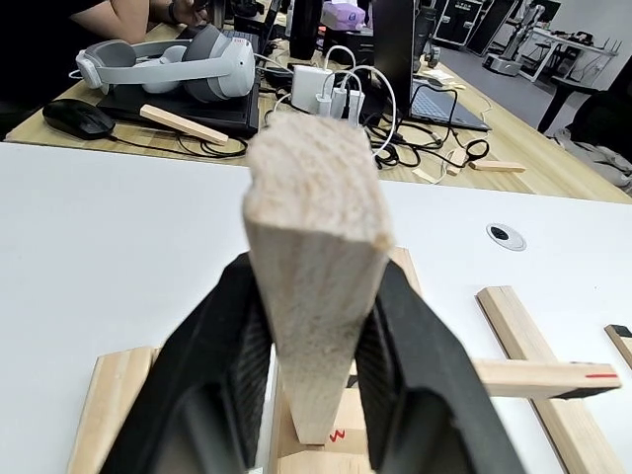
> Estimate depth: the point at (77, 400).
0.207 meters
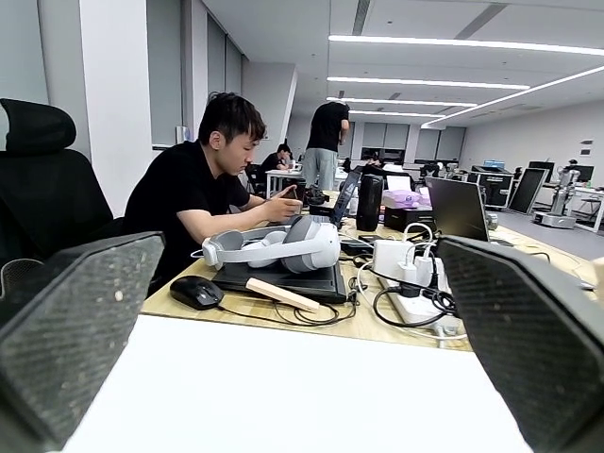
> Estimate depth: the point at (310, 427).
0.278 meters
